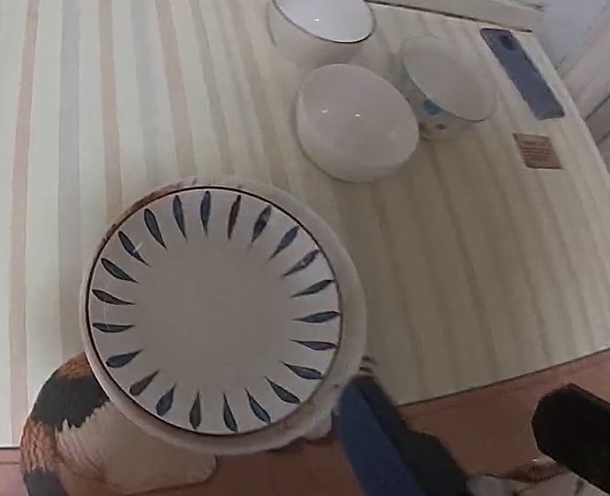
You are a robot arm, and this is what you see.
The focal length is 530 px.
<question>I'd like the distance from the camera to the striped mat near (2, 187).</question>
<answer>37.8 cm.</answer>
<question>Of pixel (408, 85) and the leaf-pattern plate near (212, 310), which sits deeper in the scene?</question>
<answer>Pixel (408, 85).</answer>
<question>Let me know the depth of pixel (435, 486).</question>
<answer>8.2 cm.</answer>
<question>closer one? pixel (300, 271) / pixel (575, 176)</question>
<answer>Pixel (300, 271).</answer>
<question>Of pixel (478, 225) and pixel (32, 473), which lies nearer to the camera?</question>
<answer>Pixel (32, 473).</answer>
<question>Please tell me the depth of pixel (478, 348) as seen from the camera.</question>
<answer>47.2 cm.</answer>
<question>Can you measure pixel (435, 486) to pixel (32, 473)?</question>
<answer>32.5 cm.</answer>
